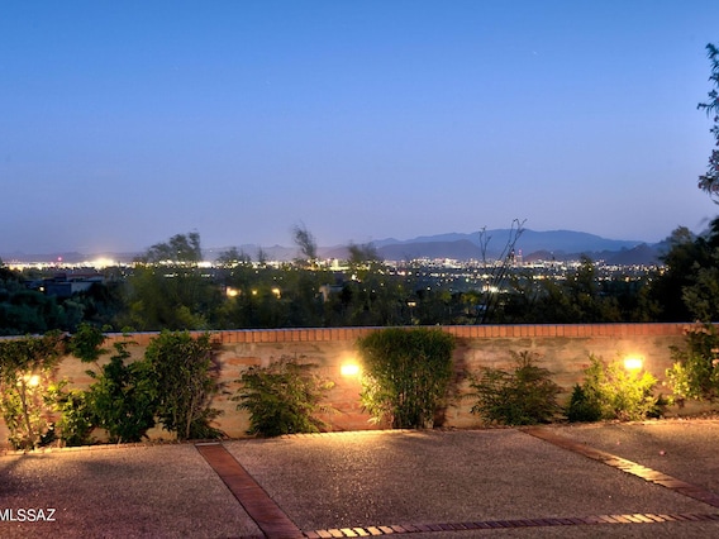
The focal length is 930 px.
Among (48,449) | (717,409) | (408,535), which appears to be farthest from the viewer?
(717,409)

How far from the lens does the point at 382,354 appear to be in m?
10.3

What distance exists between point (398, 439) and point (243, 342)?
207cm

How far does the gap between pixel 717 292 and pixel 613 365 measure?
6.24 meters

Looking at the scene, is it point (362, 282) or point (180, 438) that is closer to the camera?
point (180, 438)

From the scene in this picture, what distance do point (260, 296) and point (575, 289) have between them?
7825 millimetres

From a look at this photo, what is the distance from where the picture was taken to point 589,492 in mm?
7410

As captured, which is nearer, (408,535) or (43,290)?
(408,535)

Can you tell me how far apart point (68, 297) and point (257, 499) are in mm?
40921

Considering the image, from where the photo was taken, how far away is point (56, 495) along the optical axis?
720 centimetres

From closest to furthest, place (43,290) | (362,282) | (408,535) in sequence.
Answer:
1. (408,535)
2. (362,282)
3. (43,290)

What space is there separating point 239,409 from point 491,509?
400 centimetres

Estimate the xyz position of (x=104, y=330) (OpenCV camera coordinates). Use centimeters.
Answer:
(-286, 69, 1037)

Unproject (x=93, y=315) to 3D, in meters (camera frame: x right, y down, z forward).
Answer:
(-11.20, 1.94, 38.82)

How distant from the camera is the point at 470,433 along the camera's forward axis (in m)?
10.1

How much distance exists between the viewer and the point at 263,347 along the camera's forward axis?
34.0ft

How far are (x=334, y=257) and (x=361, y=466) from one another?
16.8 metres

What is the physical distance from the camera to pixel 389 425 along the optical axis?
10.5m

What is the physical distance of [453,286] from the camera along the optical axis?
2246 centimetres

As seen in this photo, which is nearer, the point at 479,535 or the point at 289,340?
the point at 479,535

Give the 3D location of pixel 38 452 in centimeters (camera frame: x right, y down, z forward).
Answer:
(-315, 180, 906)

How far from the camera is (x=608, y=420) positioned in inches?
425

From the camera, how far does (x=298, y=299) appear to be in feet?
76.2
